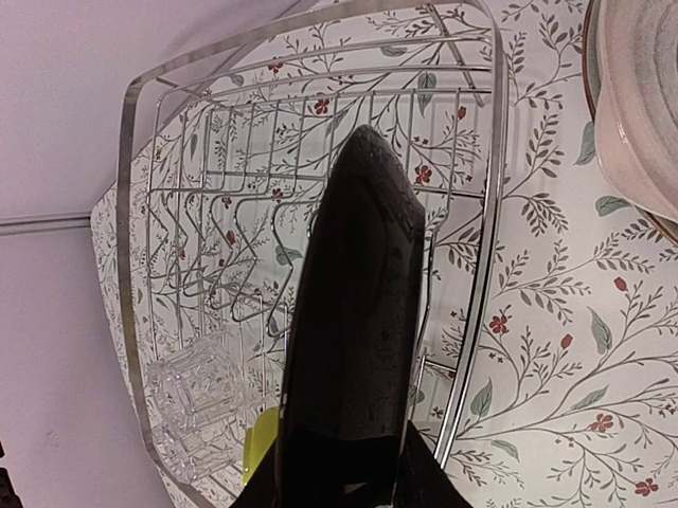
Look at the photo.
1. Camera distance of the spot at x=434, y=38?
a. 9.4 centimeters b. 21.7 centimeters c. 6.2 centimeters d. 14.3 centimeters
b
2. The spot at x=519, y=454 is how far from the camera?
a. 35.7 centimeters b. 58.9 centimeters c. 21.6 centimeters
c
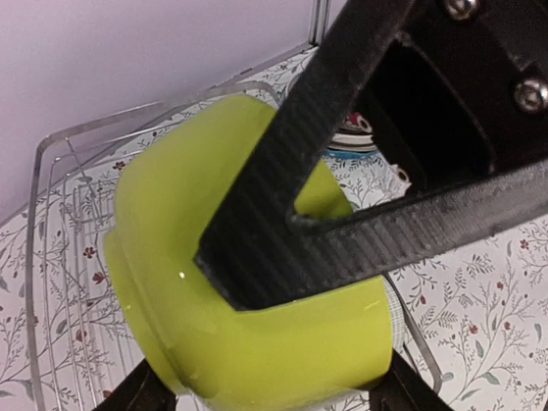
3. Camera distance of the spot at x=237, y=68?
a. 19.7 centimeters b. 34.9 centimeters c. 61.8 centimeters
c
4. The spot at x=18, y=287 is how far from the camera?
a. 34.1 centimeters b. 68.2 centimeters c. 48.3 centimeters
a
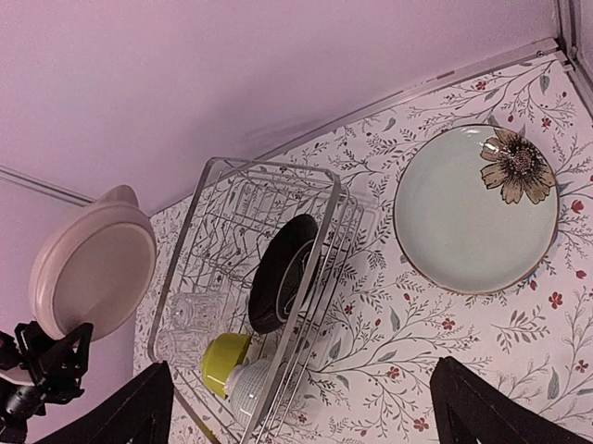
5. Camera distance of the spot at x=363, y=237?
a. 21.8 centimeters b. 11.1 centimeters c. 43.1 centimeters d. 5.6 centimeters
c
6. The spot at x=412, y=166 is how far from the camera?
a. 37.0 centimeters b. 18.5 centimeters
a
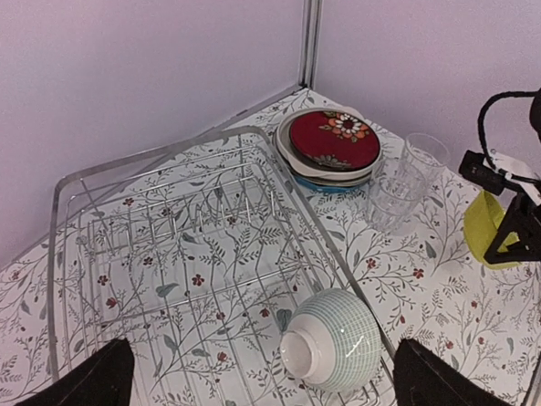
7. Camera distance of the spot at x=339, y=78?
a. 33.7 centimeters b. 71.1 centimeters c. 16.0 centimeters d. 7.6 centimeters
b
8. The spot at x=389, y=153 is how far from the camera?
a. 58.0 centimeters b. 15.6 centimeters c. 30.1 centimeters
a
